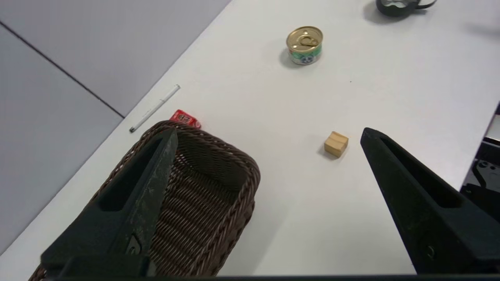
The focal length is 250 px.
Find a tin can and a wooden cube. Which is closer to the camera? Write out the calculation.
Tin can: at (304, 39), depth ≈ 46.1 cm
Wooden cube: at (336, 143), depth ≈ 36.1 cm
Comparison: 36.1 < 46.1
Closer to the camera: wooden cube
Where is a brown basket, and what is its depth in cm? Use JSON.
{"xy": [207, 207], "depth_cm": 39.0}
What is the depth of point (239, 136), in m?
0.440
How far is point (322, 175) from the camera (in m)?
0.369
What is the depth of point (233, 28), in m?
0.583
